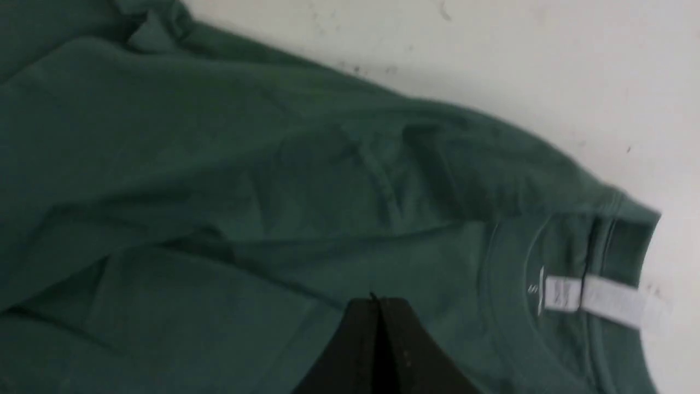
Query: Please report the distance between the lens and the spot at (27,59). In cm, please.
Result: 35.8 centimetres
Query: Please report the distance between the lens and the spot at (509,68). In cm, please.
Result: 30.5 centimetres
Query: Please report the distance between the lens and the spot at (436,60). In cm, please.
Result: 31.2 centimetres
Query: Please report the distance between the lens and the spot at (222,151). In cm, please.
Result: 33.1 centimetres
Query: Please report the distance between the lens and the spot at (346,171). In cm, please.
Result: 32.1 centimetres
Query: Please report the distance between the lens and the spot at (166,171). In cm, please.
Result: 33.9 centimetres
